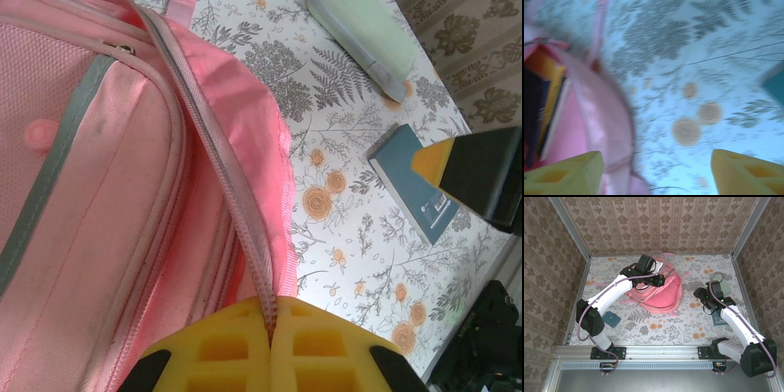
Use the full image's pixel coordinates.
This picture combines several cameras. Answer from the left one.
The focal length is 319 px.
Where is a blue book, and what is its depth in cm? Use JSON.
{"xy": [412, 192], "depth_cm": 42.8}
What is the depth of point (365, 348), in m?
0.063
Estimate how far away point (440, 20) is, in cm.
53.6
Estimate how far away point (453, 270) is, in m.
0.451
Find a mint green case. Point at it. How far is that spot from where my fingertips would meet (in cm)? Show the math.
Where the fingertips would meet: pixel (270, 312), depth ≈ 9.4 cm
Mint green case: pixel (367, 36), depth ≈ 40.5 cm
Ahead = object depth − fingertip depth = 40.5 − 9.4 = 31.1 cm
Right of the fingertips ≈ 13.1 cm
Down from the fingertips ≈ -23.9 cm
Distance = √(ahead² + right² + down²) = √(31.1² + 13.1² + (-23.9)²) = 41.4 cm
